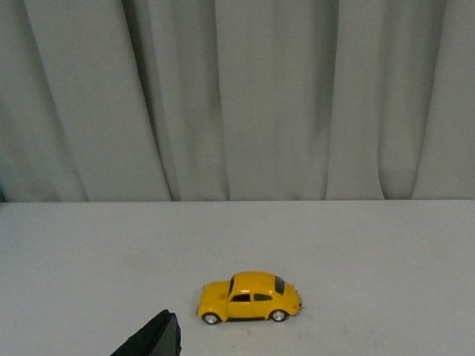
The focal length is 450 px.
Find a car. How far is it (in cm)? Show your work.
Pixel: (254, 294)
Edges: (199, 299), (299, 295)
Size in the image = √((299 − 199)² + (299 − 295)²) = 100 px
Real size ≈ 9.7 cm
Distance from the camera = focal length × real size ÷ size in the image = 450 × 9.7 ÷ 100 = 43.6 cm
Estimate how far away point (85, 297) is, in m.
0.502
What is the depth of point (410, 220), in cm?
65.1
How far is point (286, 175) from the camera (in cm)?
64.1
